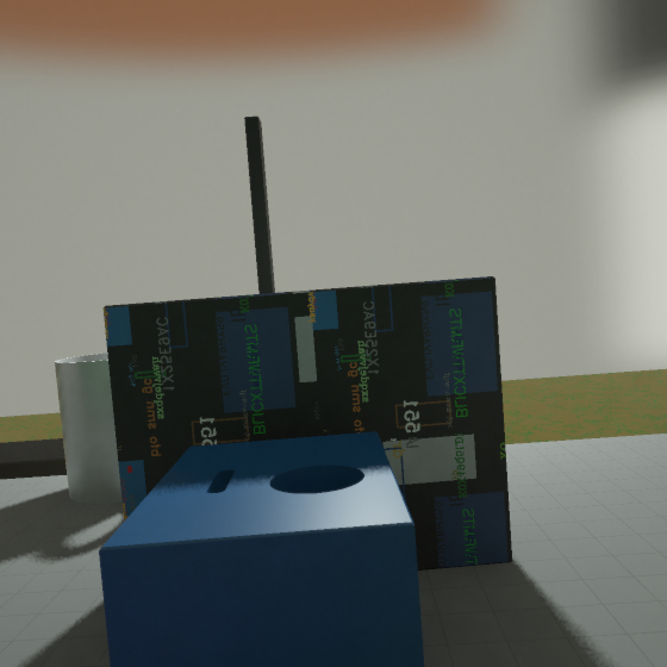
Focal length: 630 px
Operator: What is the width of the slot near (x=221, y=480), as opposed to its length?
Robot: 0.5cm
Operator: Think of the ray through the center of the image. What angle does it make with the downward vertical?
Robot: 87°
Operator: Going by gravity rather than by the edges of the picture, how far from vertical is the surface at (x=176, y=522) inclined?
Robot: 90°
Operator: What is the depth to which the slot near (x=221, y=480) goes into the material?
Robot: 0.4cm
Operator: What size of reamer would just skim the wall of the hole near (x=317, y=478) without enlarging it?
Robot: 2.5cm
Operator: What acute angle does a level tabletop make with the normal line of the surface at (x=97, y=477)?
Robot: 1°
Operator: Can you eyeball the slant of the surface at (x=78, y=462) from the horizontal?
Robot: 89°
